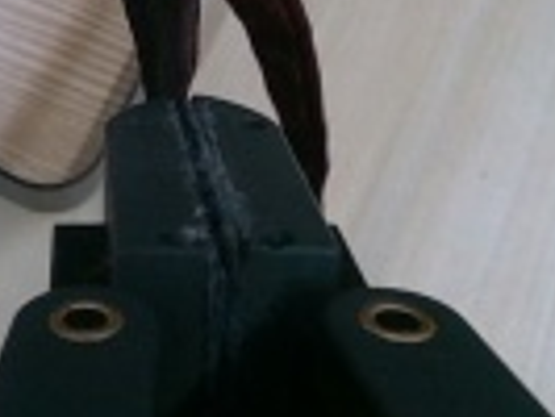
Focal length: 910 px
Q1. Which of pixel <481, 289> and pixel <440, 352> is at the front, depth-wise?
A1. Pixel <440, 352>

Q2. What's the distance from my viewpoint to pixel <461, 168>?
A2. 32.0 cm

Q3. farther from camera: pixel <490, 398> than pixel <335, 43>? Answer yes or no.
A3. No

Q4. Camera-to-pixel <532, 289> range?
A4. 31.3 cm

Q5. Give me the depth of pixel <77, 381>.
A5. 6.7 cm

